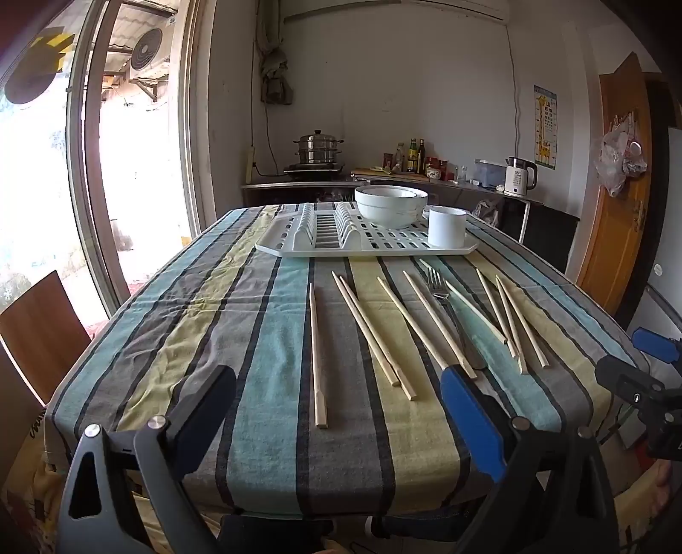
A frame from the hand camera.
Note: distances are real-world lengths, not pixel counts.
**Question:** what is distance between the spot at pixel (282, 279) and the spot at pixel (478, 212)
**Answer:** 167 cm

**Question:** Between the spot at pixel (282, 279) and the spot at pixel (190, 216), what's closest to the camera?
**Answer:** The spot at pixel (282, 279)

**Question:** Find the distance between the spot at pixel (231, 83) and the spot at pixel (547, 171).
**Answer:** 229 cm

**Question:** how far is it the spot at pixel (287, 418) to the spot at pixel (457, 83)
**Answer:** 211 cm

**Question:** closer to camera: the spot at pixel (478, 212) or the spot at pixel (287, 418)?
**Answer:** The spot at pixel (287, 418)

